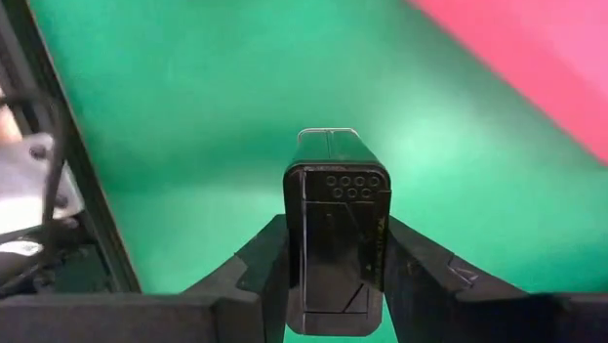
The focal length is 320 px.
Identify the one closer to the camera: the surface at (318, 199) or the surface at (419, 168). surface at (318, 199)
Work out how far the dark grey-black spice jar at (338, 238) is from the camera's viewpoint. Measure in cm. 9.1
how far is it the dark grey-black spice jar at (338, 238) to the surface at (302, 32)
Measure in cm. 15.5
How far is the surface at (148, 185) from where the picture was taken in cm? 21.8
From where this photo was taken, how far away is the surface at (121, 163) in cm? 21.4
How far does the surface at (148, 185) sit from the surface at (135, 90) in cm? 6.3
